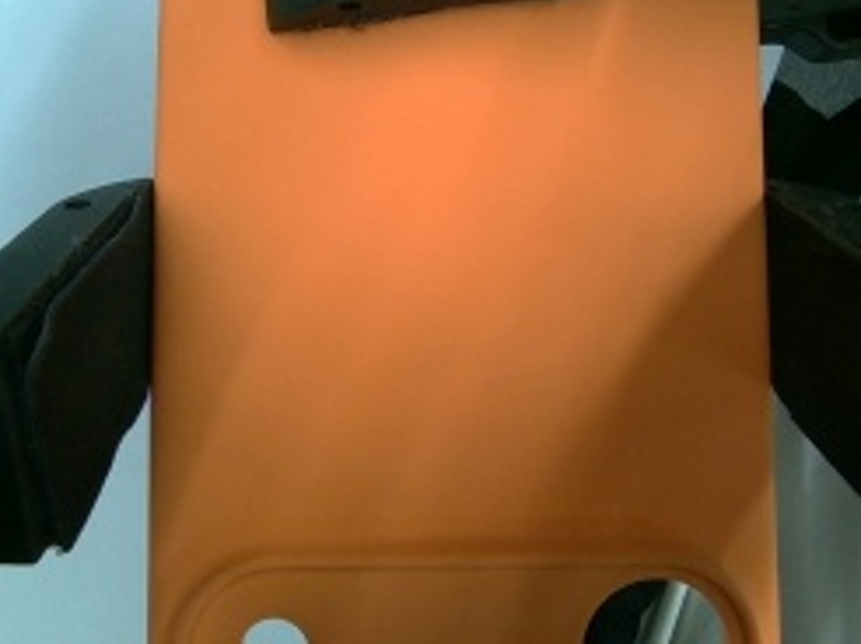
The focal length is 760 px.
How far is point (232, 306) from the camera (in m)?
0.085
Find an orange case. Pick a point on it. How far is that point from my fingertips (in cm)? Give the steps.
Where the fingertips would meet: at (474, 237), depth ≈ 11.2 cm
Orange case: at (463, 397), depth ≈ 8.5 cm
Forward = object depth − fingertip depth = 8.5 − 11.2 = -2.7 cm
Right of the fingertips ≈ -0.3 cm
Down from the fingertips ≈ 1.7 cm
Straight-line distance = √(forward² + right² + down²) = √((-2.7)² + (-0.3)² + 1.7²) = 3.2 cm
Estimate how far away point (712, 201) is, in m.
0.084
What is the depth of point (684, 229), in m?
0.085
